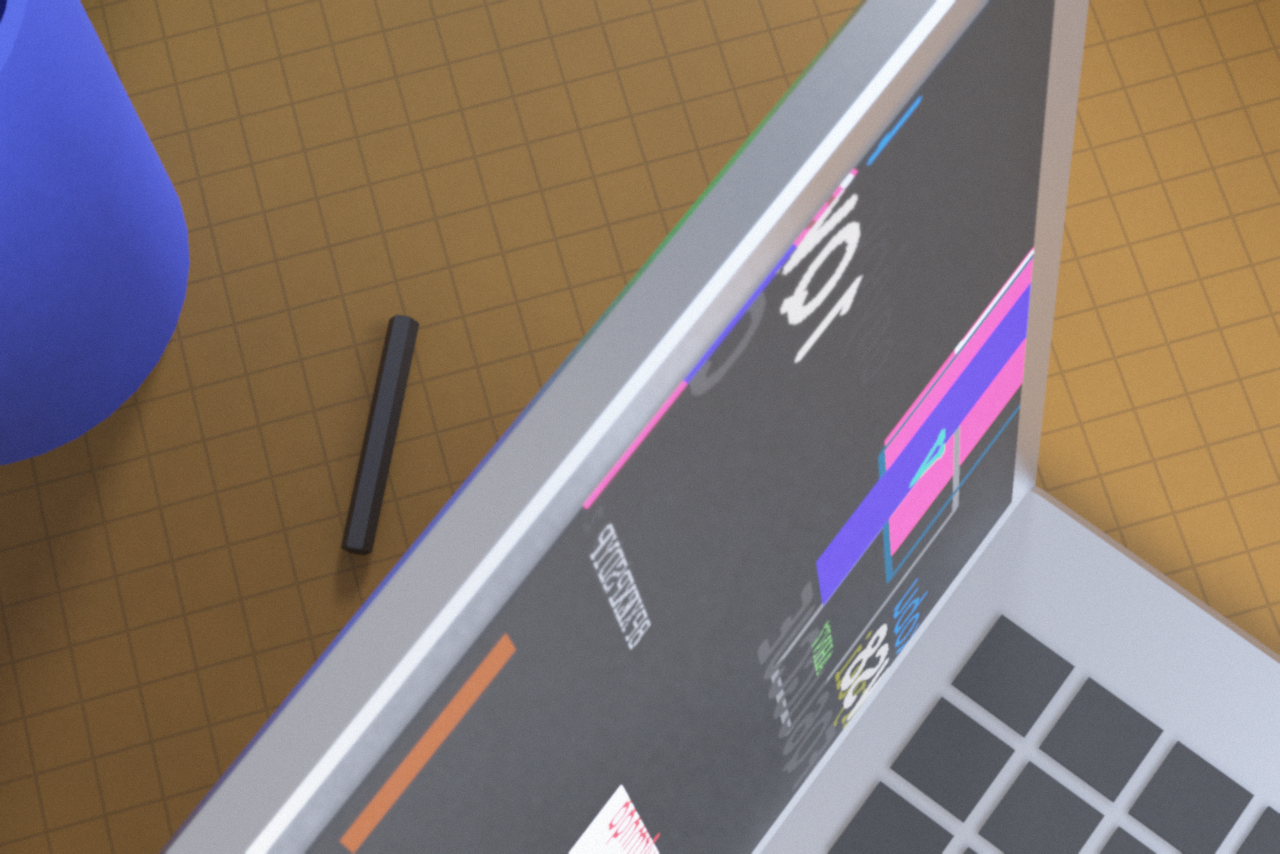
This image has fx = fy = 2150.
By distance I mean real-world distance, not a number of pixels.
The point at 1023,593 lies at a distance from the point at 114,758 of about 0.170m.
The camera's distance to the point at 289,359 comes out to 0.421m.
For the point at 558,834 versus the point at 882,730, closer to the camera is the point at 558,834.
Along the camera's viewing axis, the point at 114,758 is 0.396m out.
